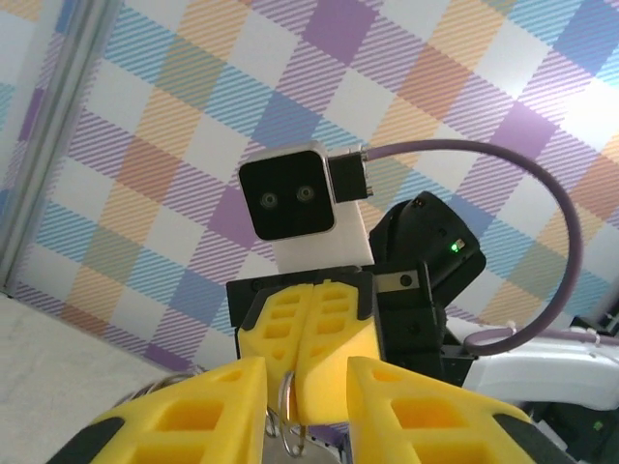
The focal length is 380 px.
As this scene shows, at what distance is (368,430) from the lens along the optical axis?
70 millimetres

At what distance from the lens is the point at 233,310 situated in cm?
19.3

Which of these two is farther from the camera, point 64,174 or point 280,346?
point 64,174

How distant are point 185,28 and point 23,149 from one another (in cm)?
32.2

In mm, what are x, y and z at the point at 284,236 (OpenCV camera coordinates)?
(-10, 2, 194)

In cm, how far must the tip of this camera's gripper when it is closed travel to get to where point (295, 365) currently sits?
2.4

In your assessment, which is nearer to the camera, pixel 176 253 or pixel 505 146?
pixel 505 146

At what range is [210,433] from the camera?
6.0cm

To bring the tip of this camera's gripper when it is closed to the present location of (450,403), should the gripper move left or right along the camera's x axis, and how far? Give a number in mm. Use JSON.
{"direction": "right", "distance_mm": 26}

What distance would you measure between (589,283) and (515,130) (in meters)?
0.325

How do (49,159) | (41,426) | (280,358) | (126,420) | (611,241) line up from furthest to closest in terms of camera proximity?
1. (611,241)
2. (49,159)
3. (41,426)
4. (280,358)
5. (126,420)

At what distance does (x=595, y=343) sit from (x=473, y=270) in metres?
0.189

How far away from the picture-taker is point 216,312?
0.720 metres

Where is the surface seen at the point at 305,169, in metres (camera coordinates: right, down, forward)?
(0.001, -0.030, 0.180)

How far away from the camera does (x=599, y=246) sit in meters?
0.676

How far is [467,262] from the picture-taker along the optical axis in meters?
0.258

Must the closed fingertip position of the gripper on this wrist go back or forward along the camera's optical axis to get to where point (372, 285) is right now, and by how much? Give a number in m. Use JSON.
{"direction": "forward", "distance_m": 0.064}

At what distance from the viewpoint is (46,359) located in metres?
0.570

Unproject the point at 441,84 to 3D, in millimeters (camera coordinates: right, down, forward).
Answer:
(220, -238, 603)

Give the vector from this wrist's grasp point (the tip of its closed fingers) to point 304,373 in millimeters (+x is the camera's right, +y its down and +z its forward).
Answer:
(-1, 5, 17)

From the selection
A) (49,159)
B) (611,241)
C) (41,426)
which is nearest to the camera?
(41,426)

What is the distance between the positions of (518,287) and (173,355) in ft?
2.202

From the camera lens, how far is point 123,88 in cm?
61.4

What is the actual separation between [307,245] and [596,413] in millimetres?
372

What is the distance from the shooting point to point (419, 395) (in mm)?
71

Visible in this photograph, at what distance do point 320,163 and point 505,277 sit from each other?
0.642m

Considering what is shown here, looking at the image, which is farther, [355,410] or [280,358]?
[280,358]
